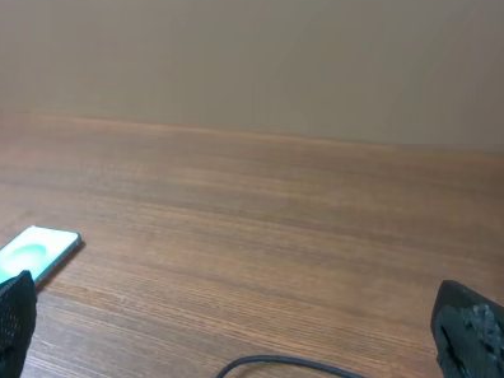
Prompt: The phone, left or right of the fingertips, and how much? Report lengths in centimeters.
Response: 19.3 centimetres to the left

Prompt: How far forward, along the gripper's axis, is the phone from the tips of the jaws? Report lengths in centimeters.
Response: 25.7 centimetres

